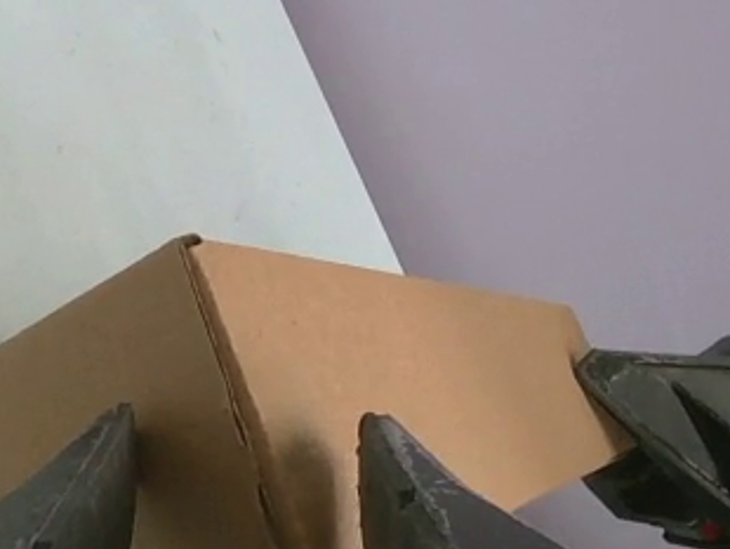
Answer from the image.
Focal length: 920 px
From this vantage point, how far off is the point at 700,434? I need it in cm.
Answer:
34.8 cm
The point at 342,43: more than 40 cm from the lens or not? Yes or no?
Answer:
yes
In this photo, does the point at 344,57 lie less than 160 cm from the point the shot was taken from? Yes or no?
Answer:
yes
